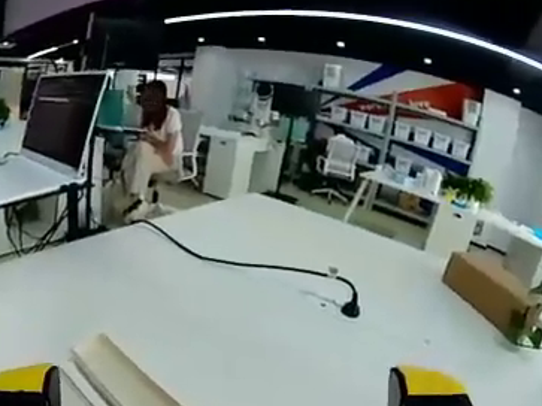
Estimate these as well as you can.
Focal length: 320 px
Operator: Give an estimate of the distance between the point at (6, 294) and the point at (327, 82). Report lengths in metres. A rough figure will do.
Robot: 6.18 m
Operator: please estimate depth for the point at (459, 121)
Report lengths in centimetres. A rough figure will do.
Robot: 445 cm
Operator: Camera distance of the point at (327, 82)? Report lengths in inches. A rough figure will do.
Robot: 228 in
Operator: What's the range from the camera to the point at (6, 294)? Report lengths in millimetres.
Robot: 352 mm
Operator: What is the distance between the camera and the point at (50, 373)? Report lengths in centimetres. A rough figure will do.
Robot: 7 cm
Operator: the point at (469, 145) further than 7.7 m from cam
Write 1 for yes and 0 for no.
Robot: 0
